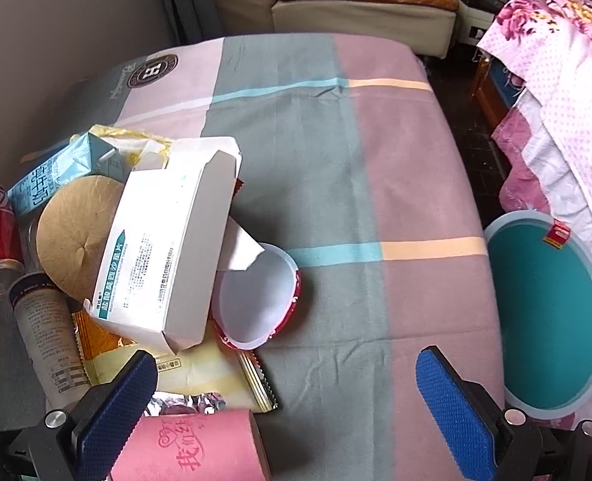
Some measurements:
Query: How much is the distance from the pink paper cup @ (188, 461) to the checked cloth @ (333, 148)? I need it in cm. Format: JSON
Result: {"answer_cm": 26.4}
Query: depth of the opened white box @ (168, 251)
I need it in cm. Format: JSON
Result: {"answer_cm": 17.2}
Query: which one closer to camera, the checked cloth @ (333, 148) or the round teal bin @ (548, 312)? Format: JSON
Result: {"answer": "checked cloth"}
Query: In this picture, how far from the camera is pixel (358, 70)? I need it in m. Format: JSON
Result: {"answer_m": 0.337}
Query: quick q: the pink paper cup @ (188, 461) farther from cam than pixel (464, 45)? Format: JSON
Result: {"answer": false}
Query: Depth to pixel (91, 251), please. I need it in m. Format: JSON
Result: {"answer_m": 0.182}
